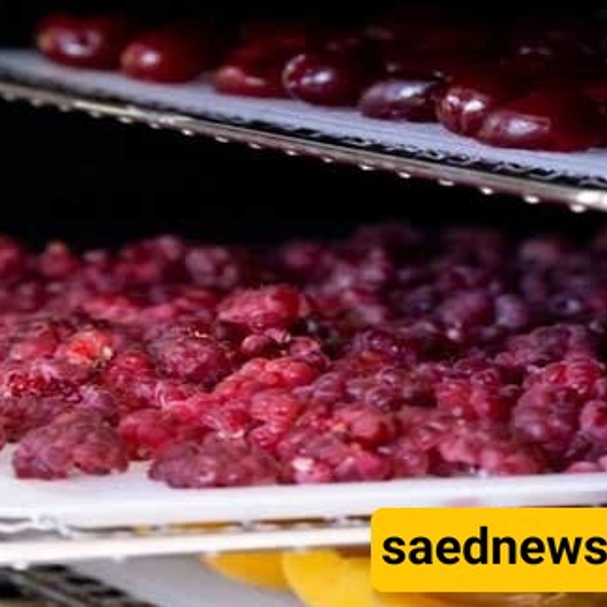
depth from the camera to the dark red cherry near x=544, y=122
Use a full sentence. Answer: In camera coordinates, the dark red cherry near x=544, y=122 has a depth of 72.4 cm.
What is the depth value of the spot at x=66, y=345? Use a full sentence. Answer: The camera is separated from the spot at x=66, y=345 by 74.8 cm.
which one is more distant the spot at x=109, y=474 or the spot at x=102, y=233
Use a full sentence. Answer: Depth comparison of the spot at x=109, y=474 and the spot at x=102, y=233: the farther is the spot at x=102, y=233.
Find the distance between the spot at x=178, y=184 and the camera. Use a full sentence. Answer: The spot at x=178, y=184 has a depth from the camera of 97.1 cm.
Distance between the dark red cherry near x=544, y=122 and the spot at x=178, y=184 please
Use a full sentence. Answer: In the real scene, the dark red cherry near x=544, y=122 and the spot at x=178, y=184 are separated by 25.3 cm, point to point.
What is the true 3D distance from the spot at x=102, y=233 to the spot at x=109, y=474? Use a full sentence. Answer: A straight line from the spot at x=102, y=233 to the spot at x=109, y=474 would be 31.2 cm long.
